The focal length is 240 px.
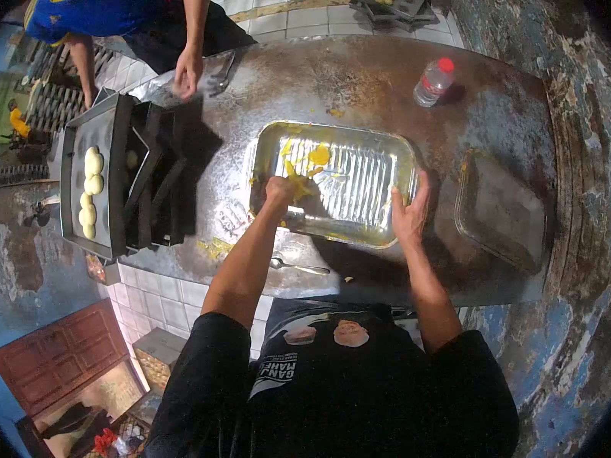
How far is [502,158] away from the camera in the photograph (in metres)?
0.481

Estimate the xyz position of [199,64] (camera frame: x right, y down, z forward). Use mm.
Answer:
(-288, -451, 477)

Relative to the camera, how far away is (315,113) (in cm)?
58.3

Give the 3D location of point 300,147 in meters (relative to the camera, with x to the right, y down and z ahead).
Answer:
(-0.013, -0.220, 0.604)

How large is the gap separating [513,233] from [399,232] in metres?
0.416

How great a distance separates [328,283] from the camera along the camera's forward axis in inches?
25.83

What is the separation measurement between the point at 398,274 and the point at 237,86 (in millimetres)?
733

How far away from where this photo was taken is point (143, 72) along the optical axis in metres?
1.508

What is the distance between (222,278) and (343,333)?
0.214 meters

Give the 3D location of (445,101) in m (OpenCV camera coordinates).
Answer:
(0.404, -0.360, 0.510)

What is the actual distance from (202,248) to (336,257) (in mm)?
425

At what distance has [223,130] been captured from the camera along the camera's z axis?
63.6 cm

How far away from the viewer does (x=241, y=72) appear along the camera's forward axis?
590 mm

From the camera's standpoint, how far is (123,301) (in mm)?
1913

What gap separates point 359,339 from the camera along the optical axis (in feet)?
1.083

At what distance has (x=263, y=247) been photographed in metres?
0.412

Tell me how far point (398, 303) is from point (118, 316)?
3.002 metres

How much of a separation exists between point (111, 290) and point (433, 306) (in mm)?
2976
